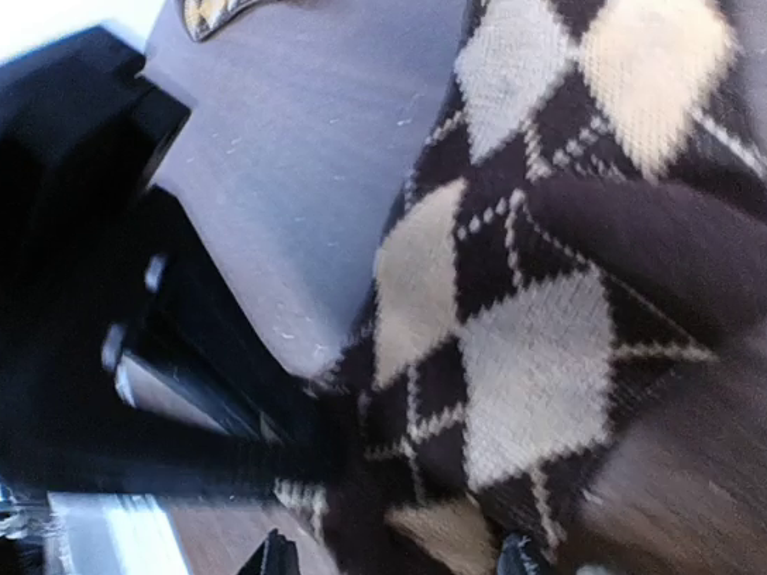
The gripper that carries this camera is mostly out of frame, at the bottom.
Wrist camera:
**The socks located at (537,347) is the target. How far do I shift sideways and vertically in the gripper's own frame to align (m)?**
The gripper should go 0.028 m right and 0.041 m up.

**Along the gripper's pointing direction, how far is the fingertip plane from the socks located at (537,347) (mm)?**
Around 19 mm forward.

